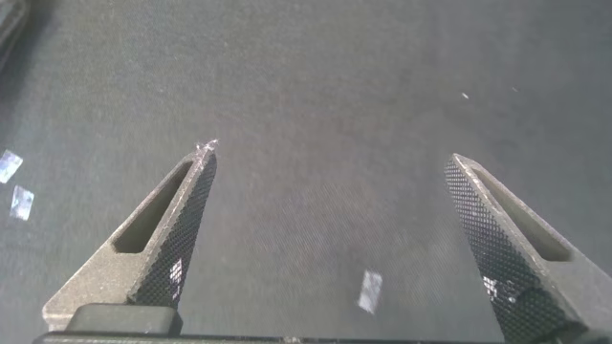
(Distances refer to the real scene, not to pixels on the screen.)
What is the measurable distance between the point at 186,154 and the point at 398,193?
7.05 inches

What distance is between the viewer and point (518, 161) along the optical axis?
246mm

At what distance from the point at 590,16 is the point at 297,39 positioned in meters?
0.239

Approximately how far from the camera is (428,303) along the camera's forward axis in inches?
9.67

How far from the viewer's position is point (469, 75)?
254mm

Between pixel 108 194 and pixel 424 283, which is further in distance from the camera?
pixel 108 194

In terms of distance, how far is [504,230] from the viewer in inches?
3.53

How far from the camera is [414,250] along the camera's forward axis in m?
0.249

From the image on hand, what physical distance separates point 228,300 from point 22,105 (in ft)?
0.854

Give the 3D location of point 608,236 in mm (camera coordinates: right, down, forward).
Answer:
(235, 47, 237)

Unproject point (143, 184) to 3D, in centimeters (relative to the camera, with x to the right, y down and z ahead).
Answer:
(-13.7, 0.8, 26.5)

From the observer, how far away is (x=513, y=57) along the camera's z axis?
25.3 cm

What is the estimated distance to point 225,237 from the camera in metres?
0.258

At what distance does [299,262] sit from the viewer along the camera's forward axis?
0.833 ft

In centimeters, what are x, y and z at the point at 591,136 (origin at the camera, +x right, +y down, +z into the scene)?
(22.8, -3.1, 24.3)

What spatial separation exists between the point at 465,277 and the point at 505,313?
0.571ft

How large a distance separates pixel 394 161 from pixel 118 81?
0.816 feet

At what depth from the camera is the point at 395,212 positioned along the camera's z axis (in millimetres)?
251

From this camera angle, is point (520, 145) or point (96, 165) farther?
point (96, 165)

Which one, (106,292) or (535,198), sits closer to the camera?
(106,292)

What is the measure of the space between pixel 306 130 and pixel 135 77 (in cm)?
15.8
